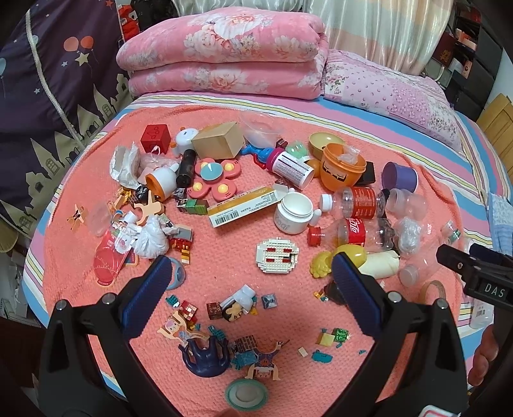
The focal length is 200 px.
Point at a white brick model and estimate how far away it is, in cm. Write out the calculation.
Pixel: (277, 254)
Edges: (255, 254), (298, 256)
Size in the image = sqrt((298 - 255)^2 + (256 - 254)^2) = 43 px
True size: about 6.6 cm
Distance = focal length * true size / size in the image = 200 * 6.6 / 43 = 30.7 cm
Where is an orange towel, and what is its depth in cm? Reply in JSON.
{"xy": [224, 256], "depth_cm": 32.4}
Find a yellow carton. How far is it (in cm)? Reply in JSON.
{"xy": [243, 207], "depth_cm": 30.9}
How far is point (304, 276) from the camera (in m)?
0.304
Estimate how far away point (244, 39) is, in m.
0.403
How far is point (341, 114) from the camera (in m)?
0.549
